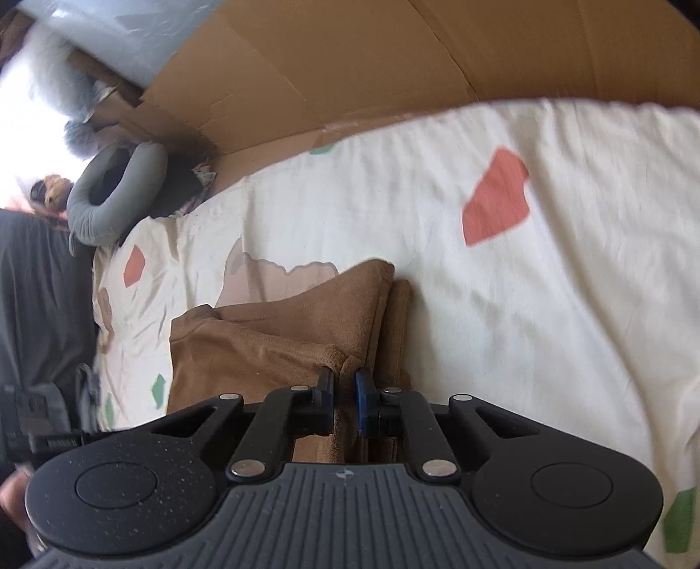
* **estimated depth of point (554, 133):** 18.1 centimeters
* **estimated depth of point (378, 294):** 19.9 centimeters
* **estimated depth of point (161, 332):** 39.6 centimeters
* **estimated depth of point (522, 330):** 16.0 centimeters
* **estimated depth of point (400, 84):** 27.0 centimeters
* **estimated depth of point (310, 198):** 31.2 centimeters
